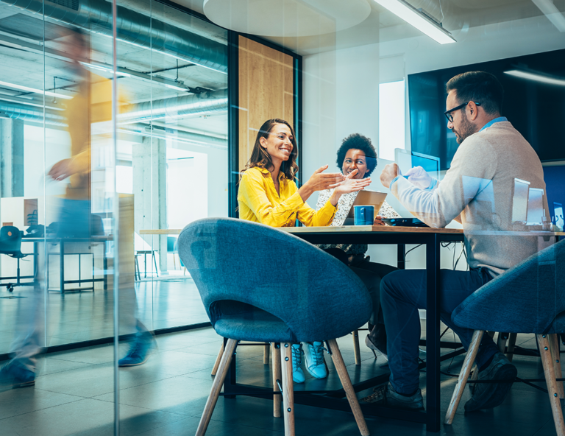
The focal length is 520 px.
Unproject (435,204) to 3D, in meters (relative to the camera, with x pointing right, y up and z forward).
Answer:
(0.52, 0.05, 1.75)

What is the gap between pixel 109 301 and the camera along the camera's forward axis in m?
1.90

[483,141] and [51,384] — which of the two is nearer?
[483,141]

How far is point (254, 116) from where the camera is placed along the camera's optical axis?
196 cm

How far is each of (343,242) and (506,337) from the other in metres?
0.62

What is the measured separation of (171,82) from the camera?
1774mm

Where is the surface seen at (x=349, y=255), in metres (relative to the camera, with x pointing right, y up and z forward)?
(0.24, -0.14, 1.85)

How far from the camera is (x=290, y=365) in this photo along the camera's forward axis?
1.48 meters

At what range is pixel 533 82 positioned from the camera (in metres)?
1.57

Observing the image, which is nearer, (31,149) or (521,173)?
(521,173)

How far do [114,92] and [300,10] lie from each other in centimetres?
89

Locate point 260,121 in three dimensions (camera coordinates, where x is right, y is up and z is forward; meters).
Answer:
(-0.08, 0.37, 1.97)

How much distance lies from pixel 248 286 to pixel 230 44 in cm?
95

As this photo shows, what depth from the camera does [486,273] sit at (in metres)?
1.66

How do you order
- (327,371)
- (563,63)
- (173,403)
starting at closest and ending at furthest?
(563,63) → (173,403) → (327,371)

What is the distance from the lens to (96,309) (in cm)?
205

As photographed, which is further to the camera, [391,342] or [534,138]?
[391,342]

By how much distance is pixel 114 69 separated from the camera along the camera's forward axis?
185 cm

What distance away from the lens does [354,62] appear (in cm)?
202

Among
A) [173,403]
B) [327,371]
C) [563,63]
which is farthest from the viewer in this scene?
[327,371]

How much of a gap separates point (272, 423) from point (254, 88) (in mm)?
1222

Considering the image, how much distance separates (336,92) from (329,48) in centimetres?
20

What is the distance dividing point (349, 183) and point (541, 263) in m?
0.81
